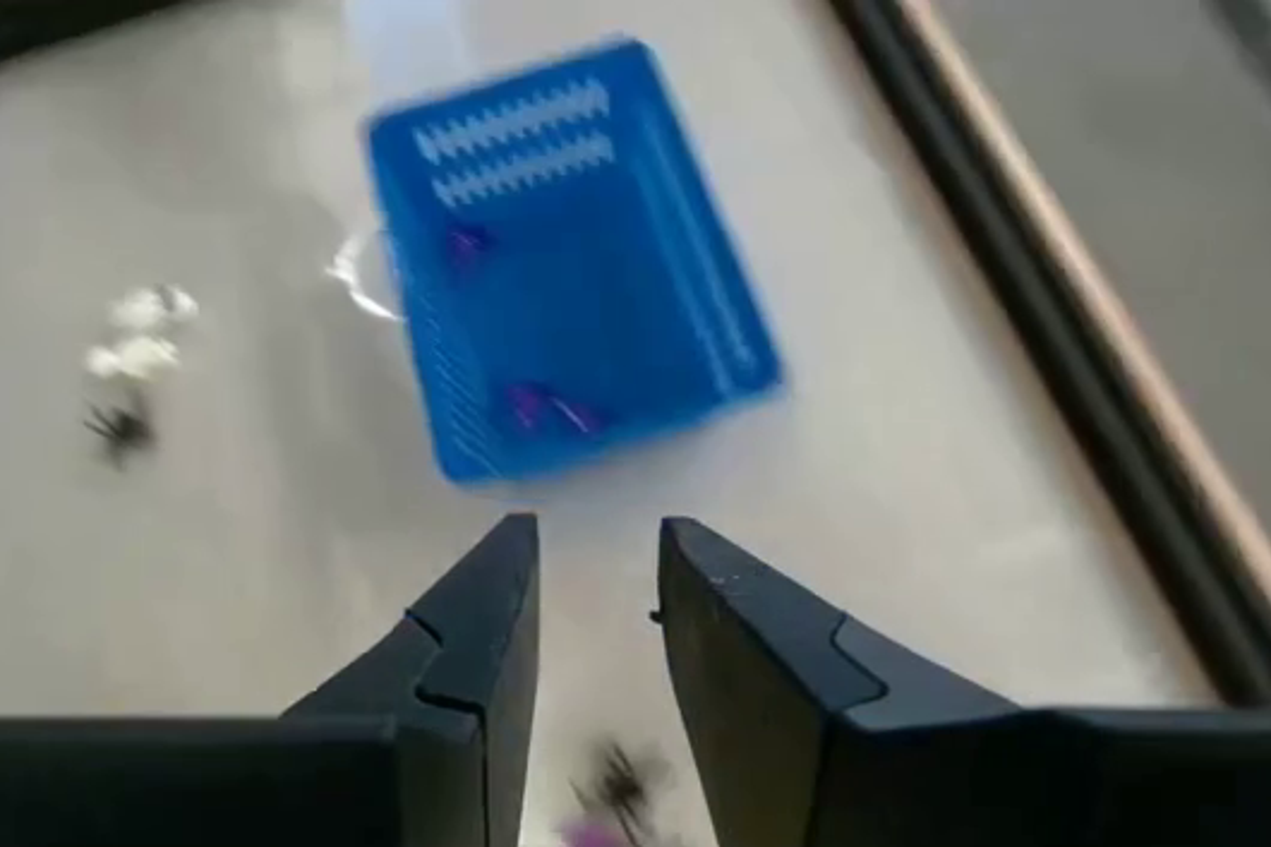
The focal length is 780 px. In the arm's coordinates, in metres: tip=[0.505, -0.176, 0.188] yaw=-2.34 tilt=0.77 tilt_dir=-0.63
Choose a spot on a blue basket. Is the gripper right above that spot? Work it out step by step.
Blue basket: pixel (586, 327)
Spot straight below the gripper: (642, 683)
Error right in the image ≈ -0.016 m
Error up in the image ≈ 0.137 m
Image right, in the arm's axes = (cos(yaw), sin(yaw)) = (cos(-2.34), sin(-2.34)) = (-0.696, -0.718)
Image up, in the arm's axes = (-sin(yaw), cos(yaw)) = (0.718, -0.696)
Move = error right × image right + error up × image up = -0.016 × (-0.696, -0.718) + 0.137 × (0.718, -0.696) = (0.110, -0.084) m
Target = tip + move = (0.505, -0.176) + (0.110, -0.084) = (0.615, -0.260) m
Distance to move = √(0.110² + (-0.084)²) = 0.138 m
Lined up (within 0.02 m)? 0.138 ≥ 0.02, so no
